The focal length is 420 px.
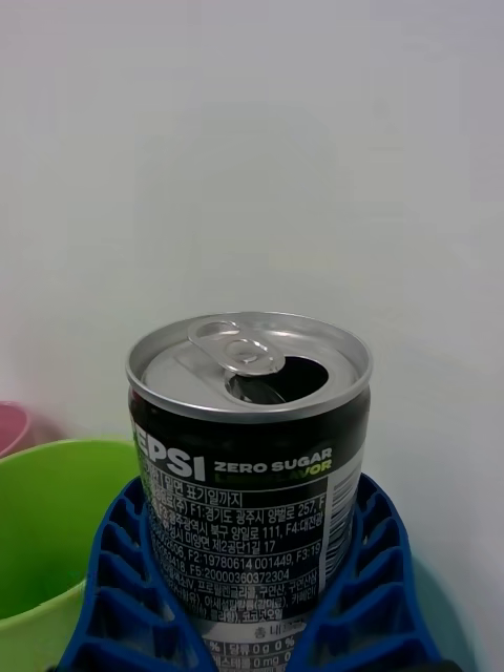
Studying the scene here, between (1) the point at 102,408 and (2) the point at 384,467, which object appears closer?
(2) the point at 384,467

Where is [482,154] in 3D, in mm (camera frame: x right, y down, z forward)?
(95, -75, 165)

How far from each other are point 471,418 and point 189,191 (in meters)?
0.20

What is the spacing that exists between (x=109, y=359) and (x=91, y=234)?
99mm

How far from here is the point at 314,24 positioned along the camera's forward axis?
182mm

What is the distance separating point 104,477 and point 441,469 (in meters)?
0.26

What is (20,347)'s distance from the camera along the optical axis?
40.4 cm

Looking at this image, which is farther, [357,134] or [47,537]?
[47,537]

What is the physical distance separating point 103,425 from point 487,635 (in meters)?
0.31

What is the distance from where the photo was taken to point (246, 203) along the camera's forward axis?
226mm

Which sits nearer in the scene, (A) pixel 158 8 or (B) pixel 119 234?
(A) pixel 158 8

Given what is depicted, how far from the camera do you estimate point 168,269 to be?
270mm

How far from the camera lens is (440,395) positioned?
0.20 meters

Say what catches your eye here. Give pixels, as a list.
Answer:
- can [250, 463]

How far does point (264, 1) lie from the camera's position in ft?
0.63

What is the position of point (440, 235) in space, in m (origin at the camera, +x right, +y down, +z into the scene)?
(0.085, -0.046, 0.182)

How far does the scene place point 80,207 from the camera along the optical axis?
0.966 feet

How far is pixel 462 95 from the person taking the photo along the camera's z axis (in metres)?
0.16
